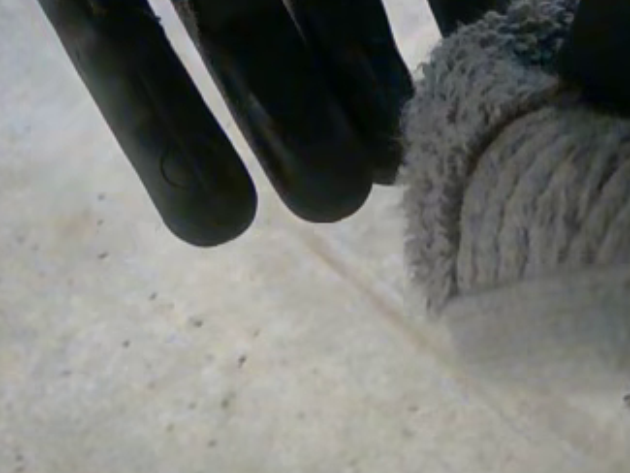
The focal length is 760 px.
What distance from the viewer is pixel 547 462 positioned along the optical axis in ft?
2.079

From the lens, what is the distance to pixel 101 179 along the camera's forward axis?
0.861 m

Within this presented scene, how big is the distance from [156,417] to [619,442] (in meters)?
0.416

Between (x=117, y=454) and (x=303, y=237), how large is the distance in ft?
0.873

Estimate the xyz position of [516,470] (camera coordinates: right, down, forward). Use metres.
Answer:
(0.173, 0.200, 0.636)

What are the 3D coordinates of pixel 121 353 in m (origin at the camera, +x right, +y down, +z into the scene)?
(-0.184, 0.113, 0.758)

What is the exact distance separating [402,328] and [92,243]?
0.340m

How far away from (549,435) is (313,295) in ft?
0.844

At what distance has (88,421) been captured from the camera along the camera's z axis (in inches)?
28.79

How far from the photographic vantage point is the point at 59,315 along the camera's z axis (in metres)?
0.791

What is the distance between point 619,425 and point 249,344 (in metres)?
0.346

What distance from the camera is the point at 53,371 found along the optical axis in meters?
0.763

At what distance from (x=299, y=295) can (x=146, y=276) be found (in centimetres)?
16.1

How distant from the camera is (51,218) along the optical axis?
0.849 m

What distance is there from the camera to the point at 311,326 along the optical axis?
734mm

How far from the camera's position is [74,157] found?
883 millimetres

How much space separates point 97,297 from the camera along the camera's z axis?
79.2 cm

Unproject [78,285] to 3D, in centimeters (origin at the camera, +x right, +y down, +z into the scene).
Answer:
(-23.6, 5.0, 80.2)
